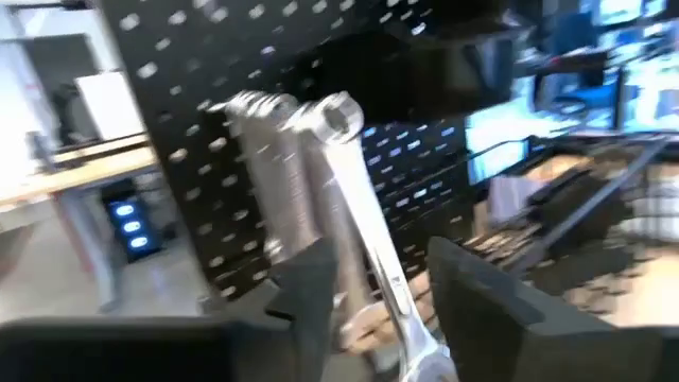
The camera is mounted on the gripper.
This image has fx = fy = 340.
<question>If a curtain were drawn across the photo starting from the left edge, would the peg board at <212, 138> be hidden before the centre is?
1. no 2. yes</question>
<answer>2. yes</answer>
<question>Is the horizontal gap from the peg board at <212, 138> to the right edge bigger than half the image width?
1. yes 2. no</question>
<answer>1. yes</answer>
